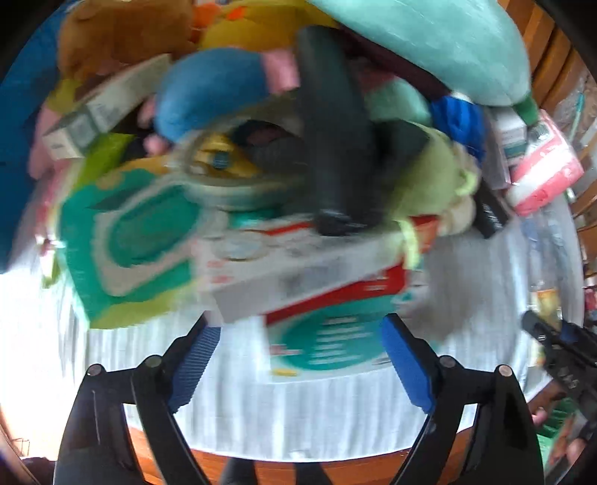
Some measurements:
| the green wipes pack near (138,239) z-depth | 11.9 cm |
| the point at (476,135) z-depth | 11.1 cm |
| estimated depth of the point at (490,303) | 14.8 cm |
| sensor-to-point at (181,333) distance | 13.4 cm |
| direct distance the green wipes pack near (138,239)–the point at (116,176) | 6.4 cm |
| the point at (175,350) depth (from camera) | 7.5 cm |
